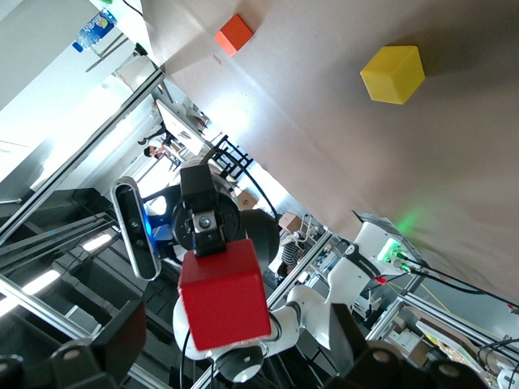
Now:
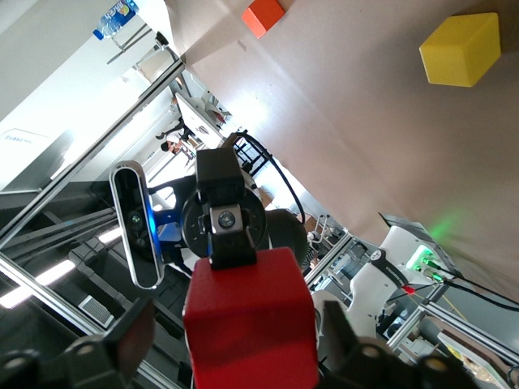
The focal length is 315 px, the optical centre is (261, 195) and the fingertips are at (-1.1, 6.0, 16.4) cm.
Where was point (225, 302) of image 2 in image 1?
[206, 276]
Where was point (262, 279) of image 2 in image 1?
[230, 261]
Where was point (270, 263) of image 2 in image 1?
[236, 250]
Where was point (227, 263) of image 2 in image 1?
[206, 252]
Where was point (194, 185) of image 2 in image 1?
[179, 195]
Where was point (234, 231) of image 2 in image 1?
[211, 229]
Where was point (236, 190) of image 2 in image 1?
[211, 200]
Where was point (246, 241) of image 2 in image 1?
[219, 236]
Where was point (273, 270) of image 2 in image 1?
[238, 255]
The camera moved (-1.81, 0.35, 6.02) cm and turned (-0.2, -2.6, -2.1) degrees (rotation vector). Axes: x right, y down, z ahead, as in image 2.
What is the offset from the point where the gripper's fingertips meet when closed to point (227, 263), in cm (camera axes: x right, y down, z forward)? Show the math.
Match in image 1: (206, 252)
Lens distortion: small, but the point shifts too little to triangulate reliably
Depth ≈ 18.5 cm
Right of the camera = (x − centre x) × depth / focal length = (227 − 261) × 18.5 / 315 = -2.0 cm
Down from the camera = (y − centre y) × depth / focal length = (263 − 195) × 18.5 / 315 = 4.0 cm
From the fingertips = (right, down, depth) − fingertips = (-2.0, 4.0, 18.5) − (-1.1, 6.0, 16.4) = (-0.9, -2.0, 2.1) cm
Would closing now pinch that exact spot? no
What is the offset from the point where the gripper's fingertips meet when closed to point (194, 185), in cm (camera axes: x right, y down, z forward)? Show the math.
Match in image 1: (179, 195)
Lens distortion: small
Corrected for the turn = (179, 195) rotated by (0.2, 2.6, 2.1) degrees = (194, 191)
Shift in y = 191 − 185 = 6 px, too small to triangulate
Depth ≈ 29.4 cm
Right of the camera = (x − centre x) × depth / focal length = (194 − 261) × 29.4 / 315 = -6.3 cm
Down from the camera = (y − centre y) × depth / focal length = (185 − 195) × 29.4 / 315 = -0.9 cm
From the fingertips = (right, down, depth) − fingertips = (-6.3, -0.9, 29.4) − (-1.1, 6.0, 16.4) = (-5.2, -6.9, 13.0) cm
Would closing now pinch that exact spot? no
